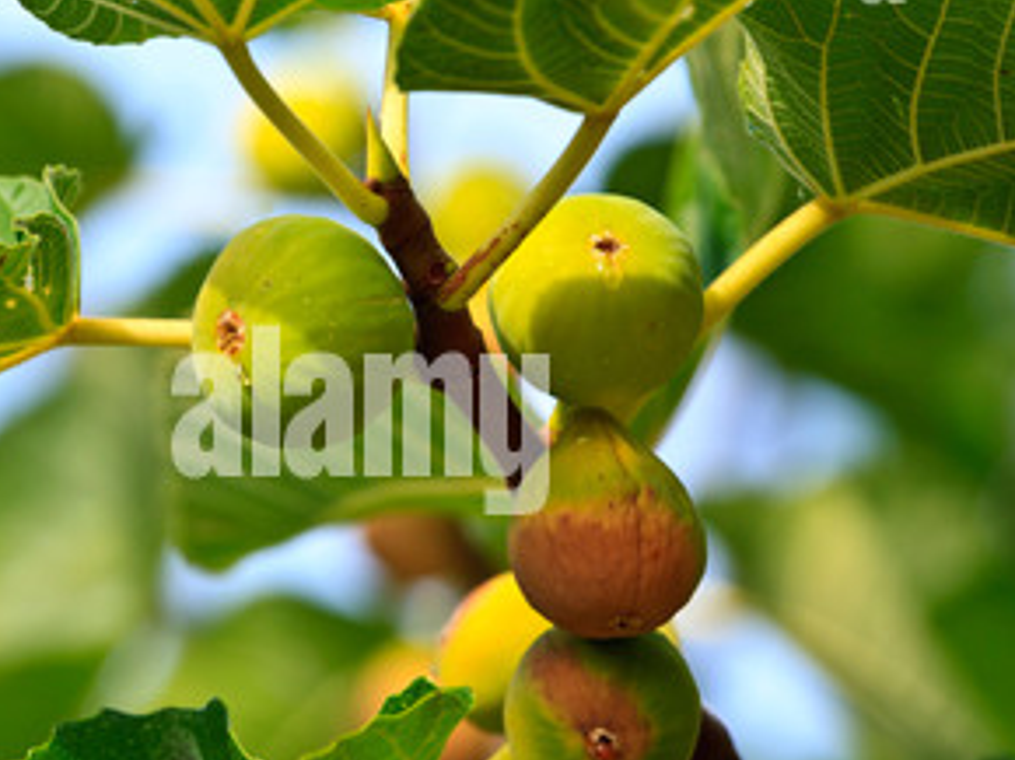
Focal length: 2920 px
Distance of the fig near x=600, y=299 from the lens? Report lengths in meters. Close to 0.517 metres.
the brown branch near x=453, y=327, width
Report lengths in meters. About 0.011 metres across.
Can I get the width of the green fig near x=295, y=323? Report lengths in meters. About 0.040 metres across.
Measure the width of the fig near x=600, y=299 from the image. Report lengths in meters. Best guess: 0.040 metres.
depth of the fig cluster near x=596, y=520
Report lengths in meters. The fig cluster near x=596, y=520 sits about 0.512 metres away.
